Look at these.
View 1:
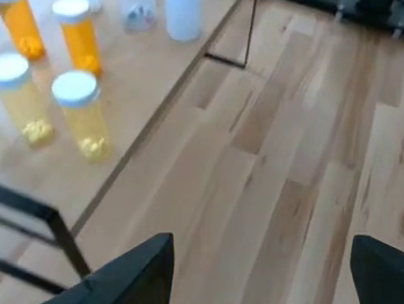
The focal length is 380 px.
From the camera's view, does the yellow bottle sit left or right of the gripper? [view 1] left
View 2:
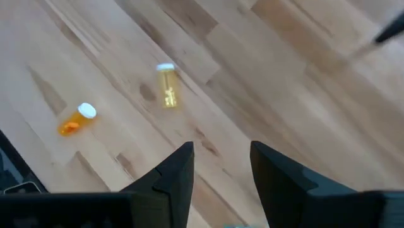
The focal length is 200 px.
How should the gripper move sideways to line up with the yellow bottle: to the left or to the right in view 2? left
